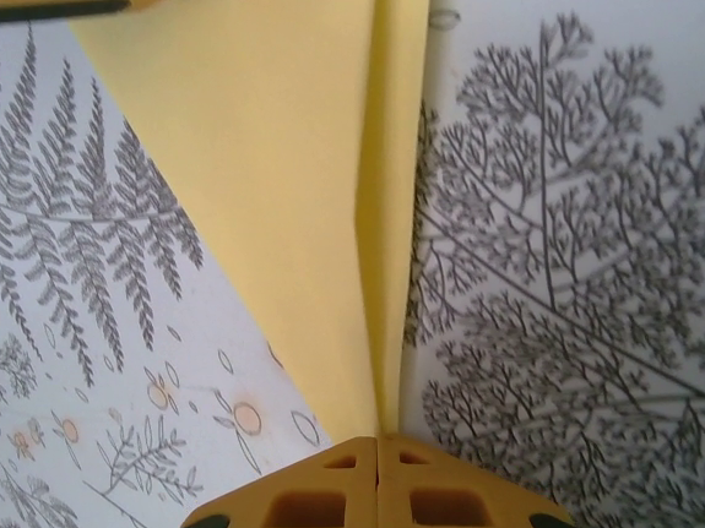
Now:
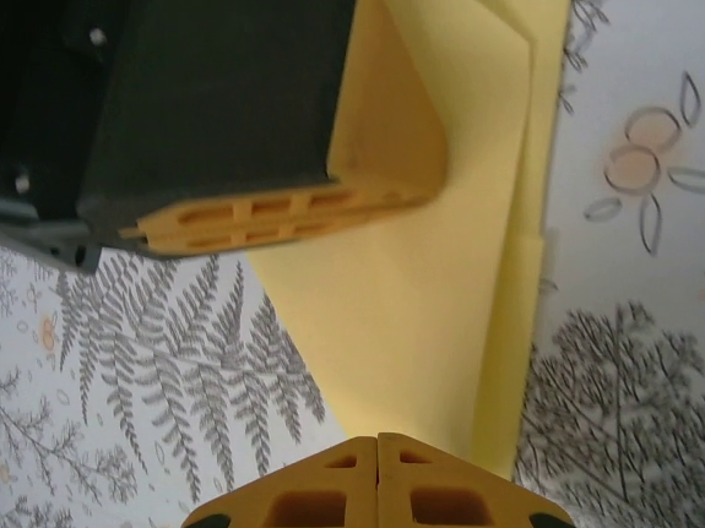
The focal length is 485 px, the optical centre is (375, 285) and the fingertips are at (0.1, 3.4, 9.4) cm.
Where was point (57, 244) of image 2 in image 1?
out of view
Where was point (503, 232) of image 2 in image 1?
out of view
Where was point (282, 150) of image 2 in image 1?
out of view
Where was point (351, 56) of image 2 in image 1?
out of view
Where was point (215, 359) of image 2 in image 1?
[86, 211]
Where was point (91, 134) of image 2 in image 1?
out of view
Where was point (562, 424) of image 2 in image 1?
[471, 217]
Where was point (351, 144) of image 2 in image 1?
out of view
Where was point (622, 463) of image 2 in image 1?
[548, 259]
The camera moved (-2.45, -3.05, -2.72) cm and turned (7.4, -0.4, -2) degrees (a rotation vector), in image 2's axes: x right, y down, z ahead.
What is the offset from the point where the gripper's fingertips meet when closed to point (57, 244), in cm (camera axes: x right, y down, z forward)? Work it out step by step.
Match in image 1: out of view, so can't triangulate
Depth ≈ 8.1 cm
Right of the camera = (x − centre x) × depth / focal length = (57 − 375) × 8.1 / 485 = -5.3 cm
Down from the camera = (y − centre y) × depth / focal length = (244 − 285) × 8.1 / 485 = -0.7 cm
From the fingertips = (right, down, depth) − fingertips = (-5.3, -0.7, 8.1) − (0.1, 3.4, 9.4) = (-5.4, -4.1, -1.3) cm
Between the fingers? no
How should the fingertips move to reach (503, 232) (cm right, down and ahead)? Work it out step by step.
Match in image 1: out of view, so can't triangulate
Depth ≈ 10.7 cm
Right of the camera = (x − centre x) × depth / focal length = (503 − 375) × 10.7 / 485 = 2.8 cm
Down from the camera = (y − centre y) × depth / focal length = (232 − 285) × 10.7 / 485 = -1.2 cm
From the fingertips = (right, down, depth) − fingertips = (2.8, -1.2, 10.7) − (0.1, 3.4, 9.4) = (2.7, -4.6, 1.3) cm
Between the fingers? no
